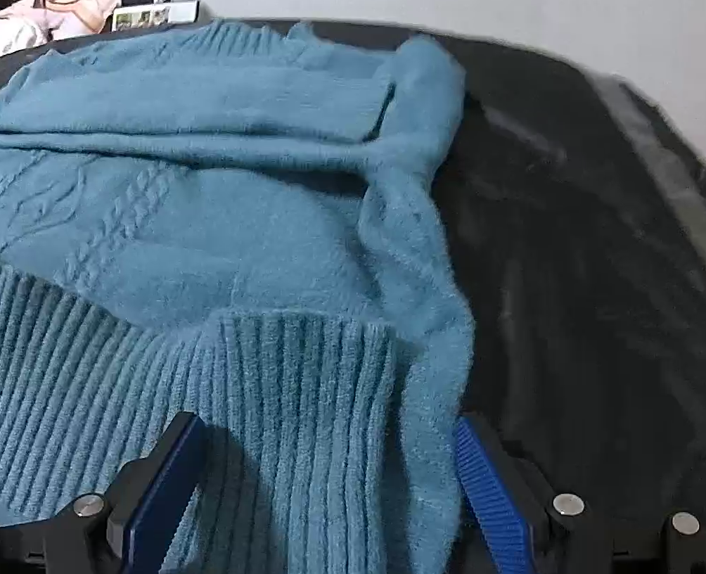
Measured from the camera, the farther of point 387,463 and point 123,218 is point 123,218.
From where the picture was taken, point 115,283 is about 16.4 centimeters away.
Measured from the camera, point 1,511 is 8.8 centimeters away.
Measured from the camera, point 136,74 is 29.7 centimeters away.
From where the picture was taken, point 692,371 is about 14.5 centimeters away.
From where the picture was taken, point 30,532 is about 5.6 centimeters away.
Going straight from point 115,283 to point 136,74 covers 23.6 centimeters.
